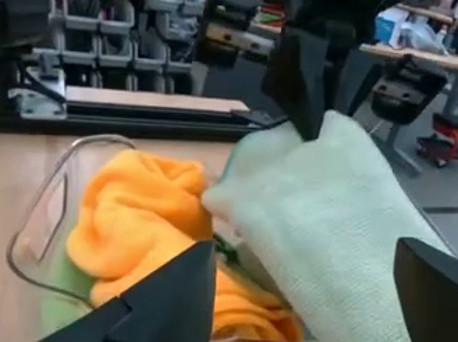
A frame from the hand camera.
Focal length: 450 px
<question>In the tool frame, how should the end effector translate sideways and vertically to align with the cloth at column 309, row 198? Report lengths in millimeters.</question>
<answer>17 millimeters to the right, 47 millimeters down</answer>
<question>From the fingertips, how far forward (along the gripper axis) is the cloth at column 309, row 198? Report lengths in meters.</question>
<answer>about 0.15 meters</answer>
